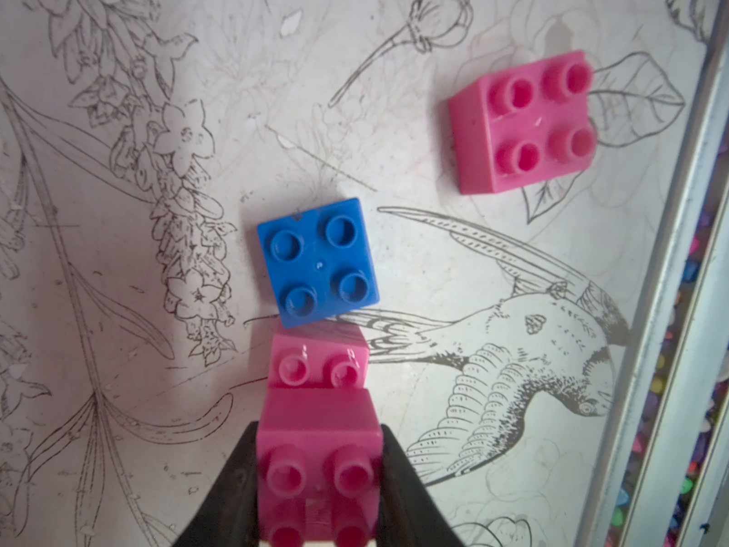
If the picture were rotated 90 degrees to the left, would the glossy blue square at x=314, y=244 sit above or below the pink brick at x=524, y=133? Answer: Below.
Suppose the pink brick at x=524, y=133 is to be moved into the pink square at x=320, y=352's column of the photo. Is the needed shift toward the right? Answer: No.
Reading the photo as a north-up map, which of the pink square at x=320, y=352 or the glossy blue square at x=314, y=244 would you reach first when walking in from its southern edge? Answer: The pink square.
